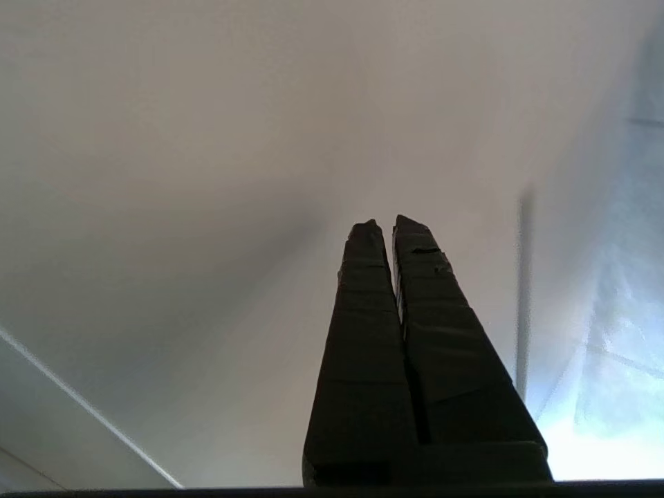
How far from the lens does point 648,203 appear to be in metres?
0.73

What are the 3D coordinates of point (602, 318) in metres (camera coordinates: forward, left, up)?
(0.934, -0.577, -0.148)

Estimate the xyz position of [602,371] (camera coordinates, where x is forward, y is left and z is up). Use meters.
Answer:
(1.030, -0.640, -0.288)

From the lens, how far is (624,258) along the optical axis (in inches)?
32.17

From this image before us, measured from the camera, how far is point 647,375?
94.4cm

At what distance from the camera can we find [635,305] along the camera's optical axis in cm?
85.7

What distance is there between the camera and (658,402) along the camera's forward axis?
3.183 ft

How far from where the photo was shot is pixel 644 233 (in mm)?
765

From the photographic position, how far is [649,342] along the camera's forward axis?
88.7 cm

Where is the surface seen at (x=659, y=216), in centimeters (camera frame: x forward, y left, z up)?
(73.2, -55.0, 5.4)

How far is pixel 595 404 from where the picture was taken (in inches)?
44.33

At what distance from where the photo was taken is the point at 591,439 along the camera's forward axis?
1224 millimetres
